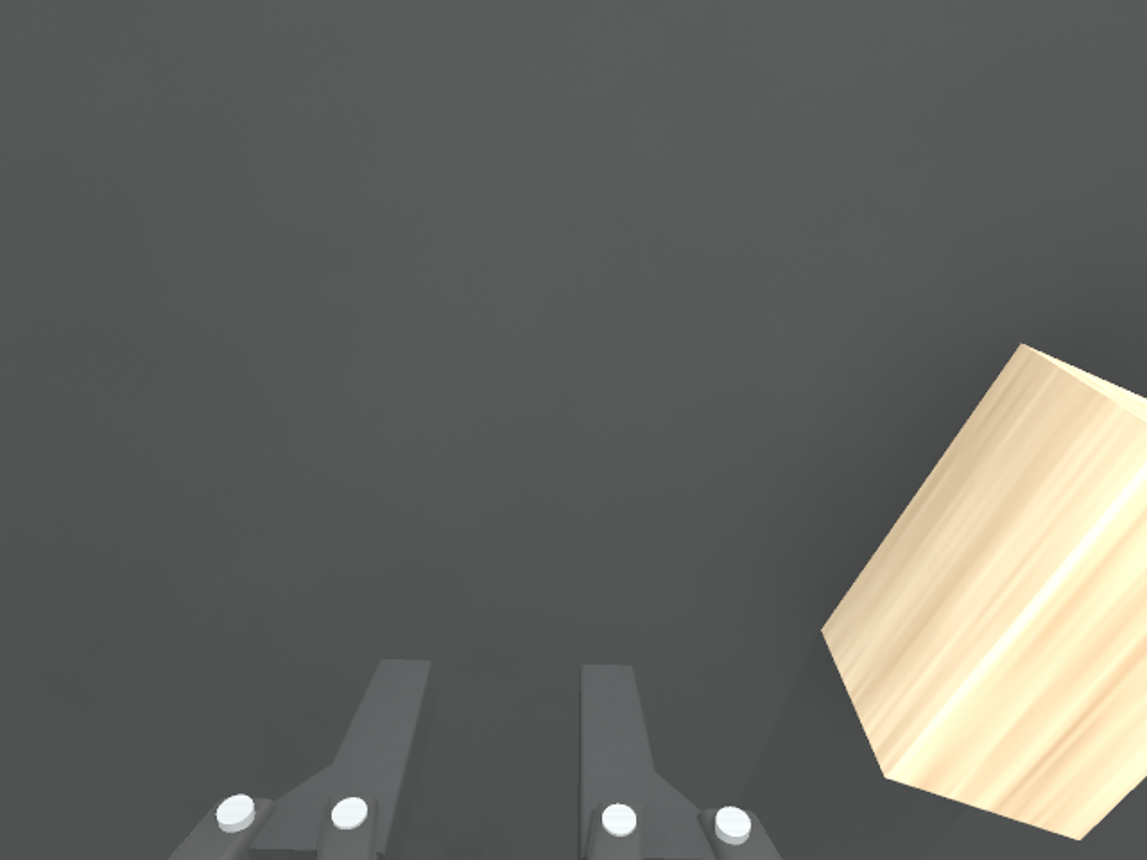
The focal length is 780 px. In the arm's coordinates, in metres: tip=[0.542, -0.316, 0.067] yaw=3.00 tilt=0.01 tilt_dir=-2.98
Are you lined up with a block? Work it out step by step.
Block: at (1015, 608)
Where the gripper would land: (523, 535)
Error right in the picture ≈ 0.088 m
Error up in the picture ≈ 0.015 m, after correcting for the viewing angle (in raw pixels, the point is below the landing spot)
Picture right, in the arm's axes = (cos(yaw), sin(yaw)) = (cos(3.00), sin(3.00)) = (-0.990, 0.141)
Picture up, in the arm's axes = (-sin(yaw), cos(yaw)) = (-0.141, -0.990)
Move = error right × picture right + error up × picture up = 0.088 × (-0.990, 0.141) + 0.015 × (-0.141, -0.990) = (-0.089, -0.002) m
New position = tip + move = (0.542, -0.316) + (-0.089, -0.002) = (0.453, -0.318) m
Distance to move = √((-0.089)² + (-0.002)²) = 0.089 m
Lined up (within 0.02 m)? 0.089 ≥ 0.02, so no
